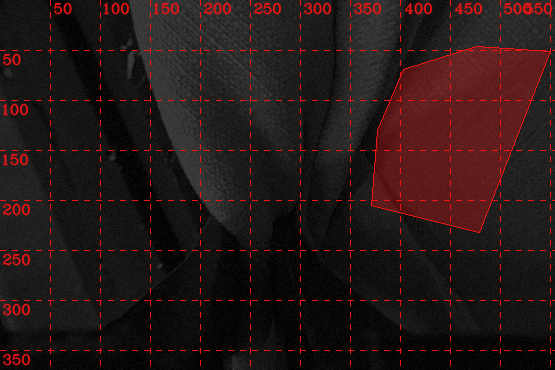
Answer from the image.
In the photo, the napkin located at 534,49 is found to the right of the gripper.
